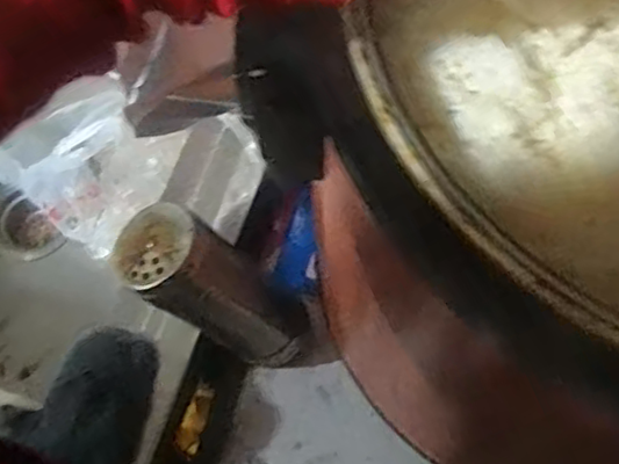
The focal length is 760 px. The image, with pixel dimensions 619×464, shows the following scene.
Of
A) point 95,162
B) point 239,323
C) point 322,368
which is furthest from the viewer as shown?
point 95,162

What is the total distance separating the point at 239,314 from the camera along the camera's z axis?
1.725 ft

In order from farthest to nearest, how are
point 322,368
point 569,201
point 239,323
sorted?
point 322,368, point 239,323, point 569,201

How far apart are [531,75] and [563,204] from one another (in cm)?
5.7

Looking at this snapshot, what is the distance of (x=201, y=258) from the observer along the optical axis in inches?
18.91

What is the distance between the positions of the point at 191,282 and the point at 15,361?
1.434 feet

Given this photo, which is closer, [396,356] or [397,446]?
[396,356]

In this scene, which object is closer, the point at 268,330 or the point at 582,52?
the point at 582,52

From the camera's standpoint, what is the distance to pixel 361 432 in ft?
1.894

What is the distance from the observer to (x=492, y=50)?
0.324 m

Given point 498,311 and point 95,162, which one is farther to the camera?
point 95,162

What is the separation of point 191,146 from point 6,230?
0.389m

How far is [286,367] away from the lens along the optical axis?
0.595 meters

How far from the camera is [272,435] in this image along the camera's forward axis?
1.887ft

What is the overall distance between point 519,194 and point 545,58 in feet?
0.242

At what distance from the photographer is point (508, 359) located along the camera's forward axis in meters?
0.456

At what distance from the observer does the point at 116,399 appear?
1.761 feet

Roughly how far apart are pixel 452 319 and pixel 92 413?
0.829 feet

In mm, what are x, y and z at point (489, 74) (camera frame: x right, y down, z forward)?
(77, -67, 322)

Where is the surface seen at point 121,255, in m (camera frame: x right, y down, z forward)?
(-0.120, 0.015, 0.490)

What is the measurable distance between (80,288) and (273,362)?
0.373 m

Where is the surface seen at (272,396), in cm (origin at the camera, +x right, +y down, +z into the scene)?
(-2.8, 12.6, 58.7)

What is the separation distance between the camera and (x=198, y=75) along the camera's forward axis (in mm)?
468
